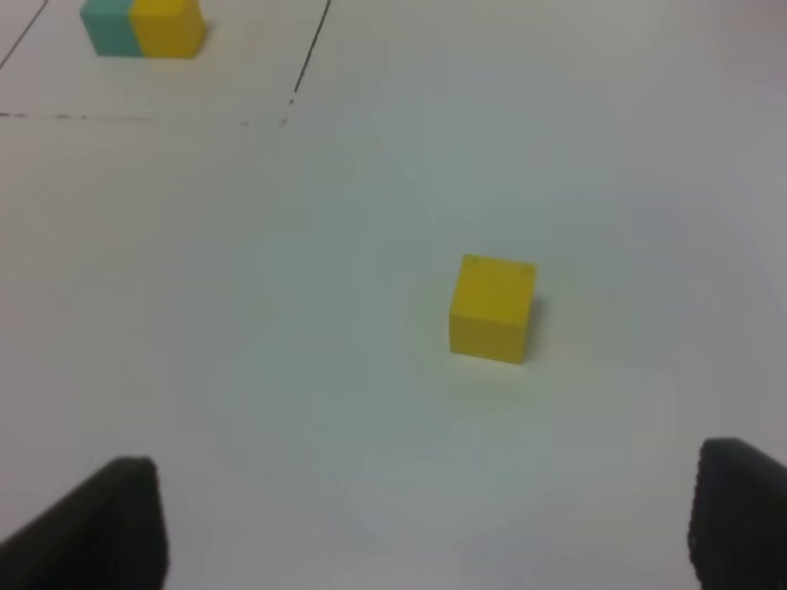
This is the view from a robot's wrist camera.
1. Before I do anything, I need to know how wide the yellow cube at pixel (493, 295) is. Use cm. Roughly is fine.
4 cm
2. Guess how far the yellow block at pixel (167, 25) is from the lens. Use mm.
574 mm
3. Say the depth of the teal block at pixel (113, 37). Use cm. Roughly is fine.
59 cm
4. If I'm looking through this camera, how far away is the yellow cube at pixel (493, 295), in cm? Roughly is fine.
39 cm
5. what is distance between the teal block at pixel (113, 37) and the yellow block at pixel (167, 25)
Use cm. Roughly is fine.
5 cm
